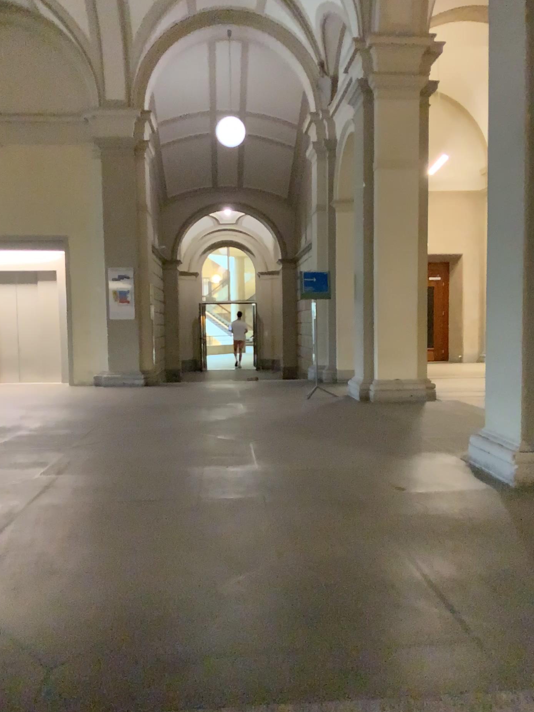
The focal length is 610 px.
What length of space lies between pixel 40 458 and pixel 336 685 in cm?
355

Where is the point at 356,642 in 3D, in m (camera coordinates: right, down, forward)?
(0.30, 0.96, 2.05)

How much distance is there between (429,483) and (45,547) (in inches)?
93.0

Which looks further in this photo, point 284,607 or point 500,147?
point 500,147

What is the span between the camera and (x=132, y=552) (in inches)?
113

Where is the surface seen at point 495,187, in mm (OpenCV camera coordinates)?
(1570, -1160, 4210)

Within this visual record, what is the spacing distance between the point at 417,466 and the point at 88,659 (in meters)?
2.97

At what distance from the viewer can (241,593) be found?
243cm

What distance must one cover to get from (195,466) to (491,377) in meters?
2.25

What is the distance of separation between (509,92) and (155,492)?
3.47 meters

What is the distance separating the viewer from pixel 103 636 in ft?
6.96

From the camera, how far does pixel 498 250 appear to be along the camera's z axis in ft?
13.7

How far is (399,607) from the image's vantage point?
7.52 feet

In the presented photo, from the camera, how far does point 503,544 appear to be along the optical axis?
9.58ft

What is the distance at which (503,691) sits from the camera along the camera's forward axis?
5.86 feet

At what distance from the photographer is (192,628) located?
2.17m

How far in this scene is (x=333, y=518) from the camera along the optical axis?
131 inches

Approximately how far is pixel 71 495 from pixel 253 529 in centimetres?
132

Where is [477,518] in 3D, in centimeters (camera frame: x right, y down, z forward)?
(114, 88, 330)
